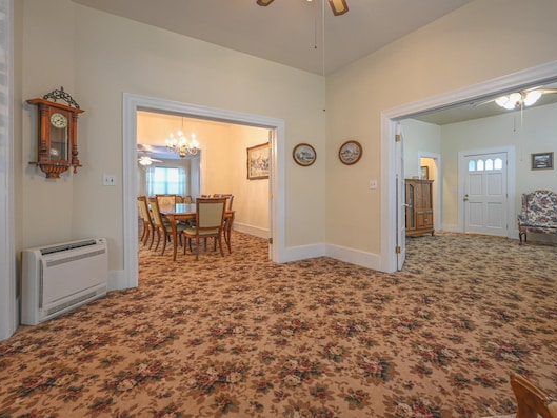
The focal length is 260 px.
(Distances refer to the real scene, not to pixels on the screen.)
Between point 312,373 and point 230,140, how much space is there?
6498mm

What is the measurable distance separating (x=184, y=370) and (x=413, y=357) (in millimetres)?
1415

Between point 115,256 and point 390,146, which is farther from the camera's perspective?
point 390,146

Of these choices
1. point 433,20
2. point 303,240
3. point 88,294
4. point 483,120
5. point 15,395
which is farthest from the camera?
point 483,120

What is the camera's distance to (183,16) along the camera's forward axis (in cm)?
271

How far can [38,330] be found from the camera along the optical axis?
1882 mm

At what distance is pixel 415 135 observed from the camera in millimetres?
6990

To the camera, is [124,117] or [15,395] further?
[124,117]

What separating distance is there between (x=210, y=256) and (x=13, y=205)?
2.64 m

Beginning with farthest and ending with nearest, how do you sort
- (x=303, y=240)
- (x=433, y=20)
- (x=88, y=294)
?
(x=303, y=240), (x=433, y=20), (x=88, y=294)

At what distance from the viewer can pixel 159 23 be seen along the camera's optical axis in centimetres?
282

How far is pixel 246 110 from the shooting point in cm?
352

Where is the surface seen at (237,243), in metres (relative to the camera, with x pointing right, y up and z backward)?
(-0.86, -0.71, -5.24)

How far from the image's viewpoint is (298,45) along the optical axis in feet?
10.9

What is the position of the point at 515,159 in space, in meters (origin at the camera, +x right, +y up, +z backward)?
(5.42, 1.14, -6.26)

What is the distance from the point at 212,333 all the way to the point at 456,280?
9.55 ft

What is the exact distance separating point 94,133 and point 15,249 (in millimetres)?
1276

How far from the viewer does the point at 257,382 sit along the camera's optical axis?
143cm

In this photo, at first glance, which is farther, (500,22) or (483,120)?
(483,120)

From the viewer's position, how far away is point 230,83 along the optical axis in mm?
3380

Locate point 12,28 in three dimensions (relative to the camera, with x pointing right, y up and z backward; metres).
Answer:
(-1.94, 1.31, -1.79)

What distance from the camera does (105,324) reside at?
78.3 inches

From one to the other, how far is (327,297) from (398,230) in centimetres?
155
